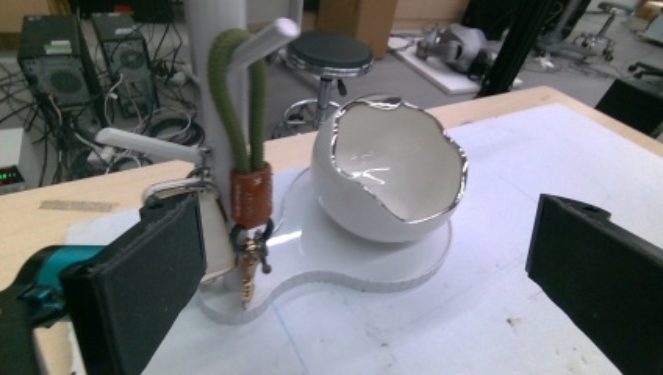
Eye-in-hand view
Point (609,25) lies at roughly 3390 millimeters from the camera.
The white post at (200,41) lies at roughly 131 millimeters from the camera.
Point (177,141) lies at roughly 1408 millimeters from the camera.
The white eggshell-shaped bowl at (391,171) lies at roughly 341 millimeters from the camera.
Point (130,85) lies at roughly 1415 millimeters from the camera.
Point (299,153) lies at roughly 437 millimeters from the camera.
